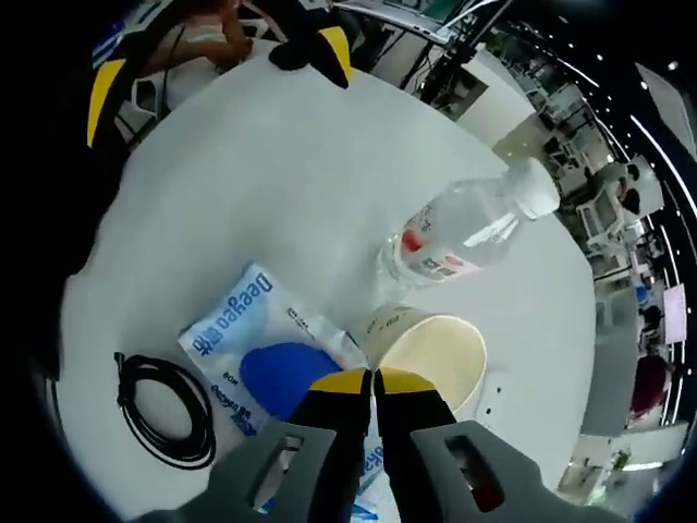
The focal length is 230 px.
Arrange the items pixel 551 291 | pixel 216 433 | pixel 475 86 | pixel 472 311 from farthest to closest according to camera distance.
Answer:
pixel 475 86, pixel 551 291, pixel 472 311, pixel 216 433

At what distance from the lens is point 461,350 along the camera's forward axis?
0.413 ft

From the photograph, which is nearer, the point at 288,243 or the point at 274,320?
the point at 274,320

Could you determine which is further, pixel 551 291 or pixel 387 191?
pixel 551 291

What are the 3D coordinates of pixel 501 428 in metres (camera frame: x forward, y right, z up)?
(0.250, 0.209, -0.253)

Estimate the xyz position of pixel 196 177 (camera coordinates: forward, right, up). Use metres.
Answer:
(0.197, -0.195, 0.103)

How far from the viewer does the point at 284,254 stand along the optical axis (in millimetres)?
215

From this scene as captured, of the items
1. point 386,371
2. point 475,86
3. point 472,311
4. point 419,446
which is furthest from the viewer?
point 475,86

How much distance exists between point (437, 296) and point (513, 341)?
0.17 metres

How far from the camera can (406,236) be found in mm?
180

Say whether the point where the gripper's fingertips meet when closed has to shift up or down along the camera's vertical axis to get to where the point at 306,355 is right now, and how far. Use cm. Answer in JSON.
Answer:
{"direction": "down", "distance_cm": 2.0}

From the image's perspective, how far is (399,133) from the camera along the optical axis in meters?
0.33

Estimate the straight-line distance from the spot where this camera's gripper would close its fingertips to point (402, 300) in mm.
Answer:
123

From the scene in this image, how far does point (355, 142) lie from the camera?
11.40 inches

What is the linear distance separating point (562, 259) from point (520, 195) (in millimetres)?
566

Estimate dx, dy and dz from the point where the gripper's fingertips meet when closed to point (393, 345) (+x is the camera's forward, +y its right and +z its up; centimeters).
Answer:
(-1.4, 0.2, 1.5)

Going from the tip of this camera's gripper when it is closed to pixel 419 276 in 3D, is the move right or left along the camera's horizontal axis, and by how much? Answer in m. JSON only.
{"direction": "right", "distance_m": 0.031}

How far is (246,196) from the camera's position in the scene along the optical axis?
215mm

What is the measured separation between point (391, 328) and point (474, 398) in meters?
0.22

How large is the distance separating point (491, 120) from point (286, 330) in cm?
208.2

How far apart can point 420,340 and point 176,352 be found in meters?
0.21

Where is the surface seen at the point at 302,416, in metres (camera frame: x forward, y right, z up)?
(0.068, -0.023, -0.054)

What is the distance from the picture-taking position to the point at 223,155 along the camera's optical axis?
0.707 ft

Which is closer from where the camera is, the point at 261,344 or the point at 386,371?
the point at 386,371

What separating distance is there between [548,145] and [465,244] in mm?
4859

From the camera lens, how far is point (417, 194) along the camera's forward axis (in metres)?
0.30

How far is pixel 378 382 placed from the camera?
0.10 metres
